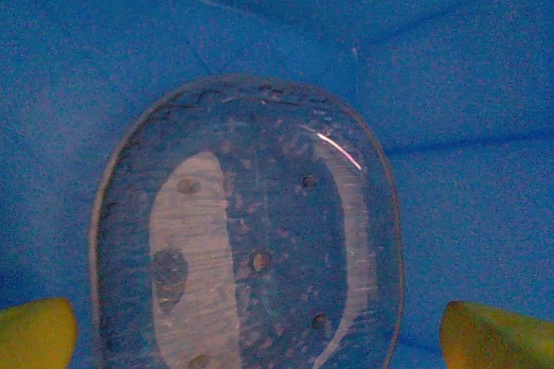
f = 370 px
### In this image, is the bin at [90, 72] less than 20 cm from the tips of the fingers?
Yes

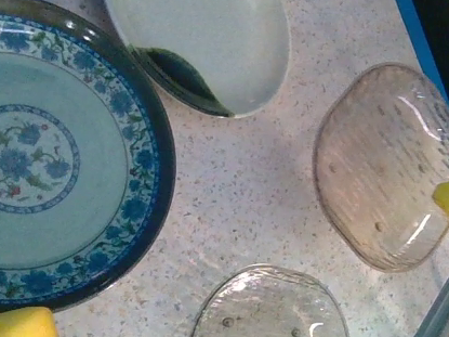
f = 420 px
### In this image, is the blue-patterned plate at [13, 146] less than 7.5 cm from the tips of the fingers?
No

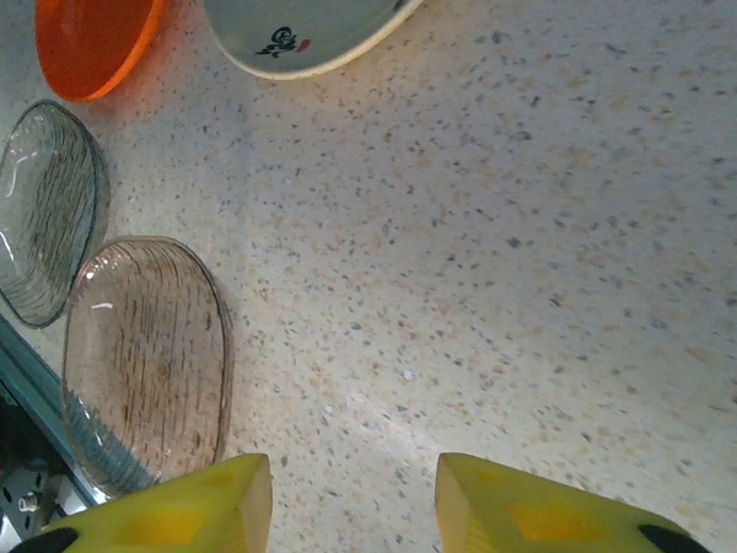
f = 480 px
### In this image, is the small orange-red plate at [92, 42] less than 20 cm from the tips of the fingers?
No

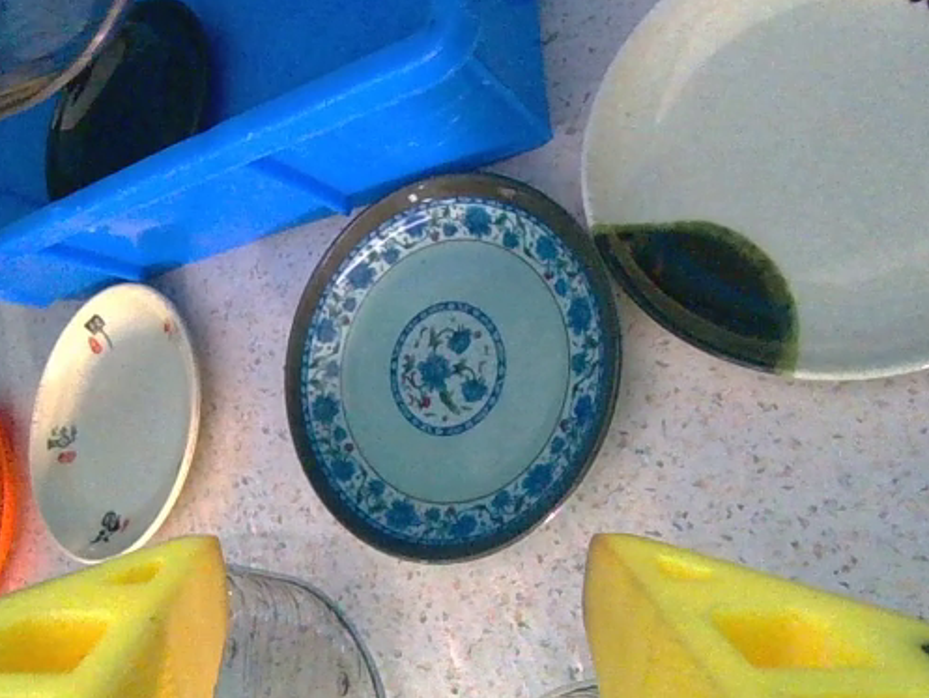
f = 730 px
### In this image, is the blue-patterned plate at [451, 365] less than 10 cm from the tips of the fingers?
No

